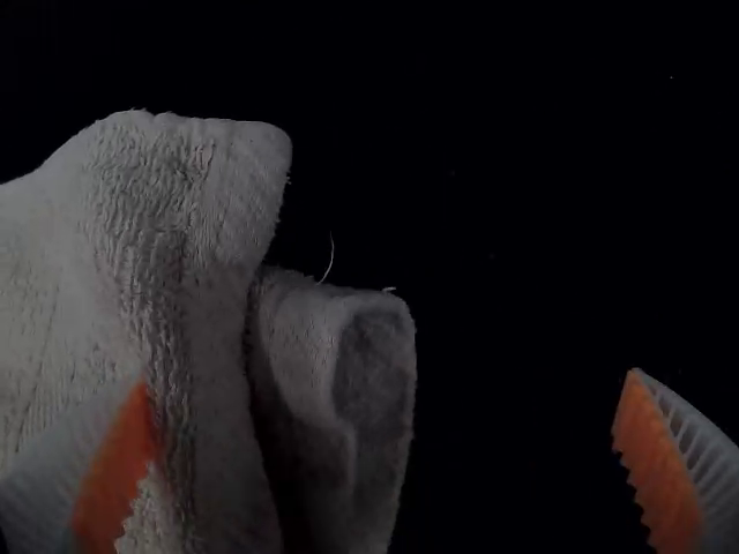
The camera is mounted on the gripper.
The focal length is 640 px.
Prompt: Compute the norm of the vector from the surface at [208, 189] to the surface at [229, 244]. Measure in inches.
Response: It's about 0.5 in.

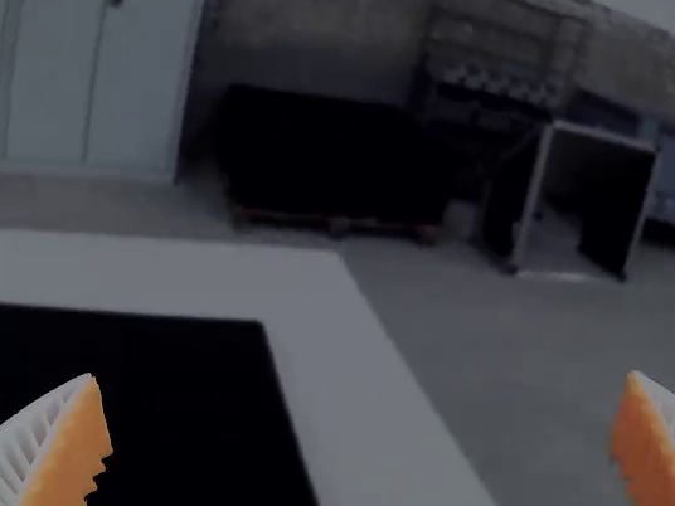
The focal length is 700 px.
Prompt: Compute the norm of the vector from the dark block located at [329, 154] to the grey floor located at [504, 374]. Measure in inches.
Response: It's about 53.6 in.

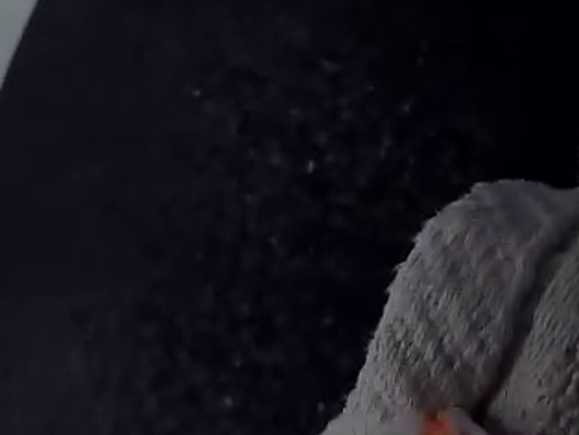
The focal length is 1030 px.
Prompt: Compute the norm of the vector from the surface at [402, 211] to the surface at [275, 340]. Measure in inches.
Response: It's about 1.8 in.

